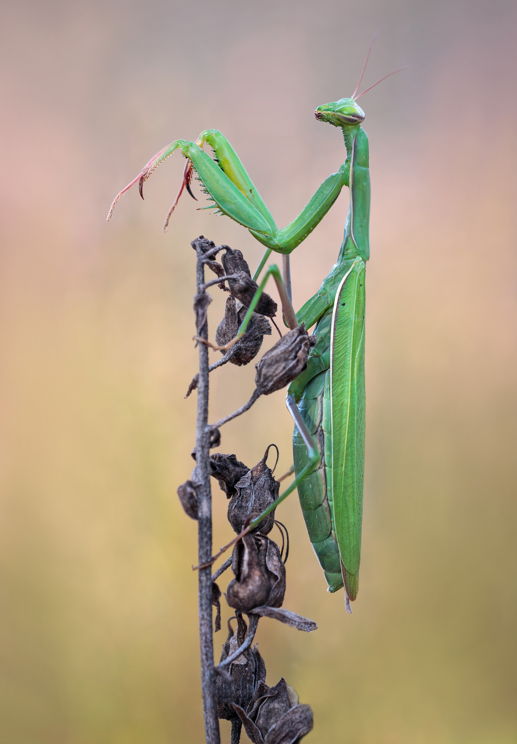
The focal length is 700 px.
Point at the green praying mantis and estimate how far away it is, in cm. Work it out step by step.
Pixel: (335, 330)
Endpoints: (317, 111), (348, 607)
Span in pixels = √((348 − 317)² + (607 − 111)²) = 497 px
Physical span ≈ 7.0 cm
Distance from the camera = focal length × physical span ÷ span in pixels = 700 × 7.0 ÷ 497 = 9.9 cm
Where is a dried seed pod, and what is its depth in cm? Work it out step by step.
Pixel: (240, 673)
Endpoints: (233, 720), (240, 612)
Span in pixels = √((240 − 233)² + (720 − 612)²) = 108 px
Physical span ≈ 1.2 cm
Distance from the camera = focal length × physical span ÷ span in pixels = 700 × 1.2 ÷ 108 = 7.8 cm
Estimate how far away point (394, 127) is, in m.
0.15
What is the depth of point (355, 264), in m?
0.10
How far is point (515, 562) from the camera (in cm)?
15.0
